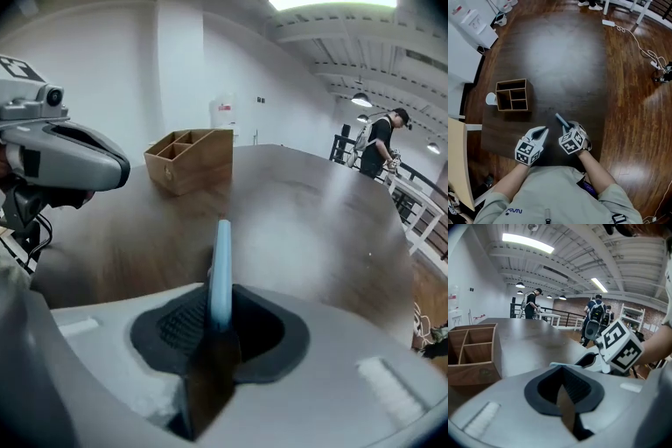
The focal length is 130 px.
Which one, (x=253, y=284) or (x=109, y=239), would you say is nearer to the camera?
(x=253, y=284)

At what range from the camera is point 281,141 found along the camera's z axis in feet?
8.65

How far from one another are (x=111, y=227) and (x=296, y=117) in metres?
3.96

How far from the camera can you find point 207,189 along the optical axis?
0.27m

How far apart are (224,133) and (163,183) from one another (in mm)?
178

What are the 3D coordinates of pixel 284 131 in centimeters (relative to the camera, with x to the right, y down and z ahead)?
(140.4, -211.2, 254.3)

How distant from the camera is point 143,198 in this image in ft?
0.83

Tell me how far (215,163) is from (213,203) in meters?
0.11

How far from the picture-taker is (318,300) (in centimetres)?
10.3

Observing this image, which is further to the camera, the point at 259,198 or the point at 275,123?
the point at 275,123

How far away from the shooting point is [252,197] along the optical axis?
24.7 centimetres

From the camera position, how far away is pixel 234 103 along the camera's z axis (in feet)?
4.63

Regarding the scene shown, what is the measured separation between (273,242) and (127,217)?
0.775 feet

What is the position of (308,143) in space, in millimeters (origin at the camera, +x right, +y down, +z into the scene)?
(2493, -2370, 3186)

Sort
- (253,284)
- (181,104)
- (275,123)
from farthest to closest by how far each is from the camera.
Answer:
1. (275,123)
2. (181,104)
3. (253,284)

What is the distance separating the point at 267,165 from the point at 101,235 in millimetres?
469

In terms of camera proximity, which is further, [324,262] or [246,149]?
[246,149]

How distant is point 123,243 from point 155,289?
0.09 metres

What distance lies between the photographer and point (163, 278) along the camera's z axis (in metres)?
0.12

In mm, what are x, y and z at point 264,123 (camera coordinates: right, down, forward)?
(797, -1954, 2157)

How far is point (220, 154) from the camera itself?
27.9 cm

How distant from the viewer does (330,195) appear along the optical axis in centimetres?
26.4

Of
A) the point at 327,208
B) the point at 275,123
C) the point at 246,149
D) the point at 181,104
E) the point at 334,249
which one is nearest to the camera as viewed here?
the point at 334,249
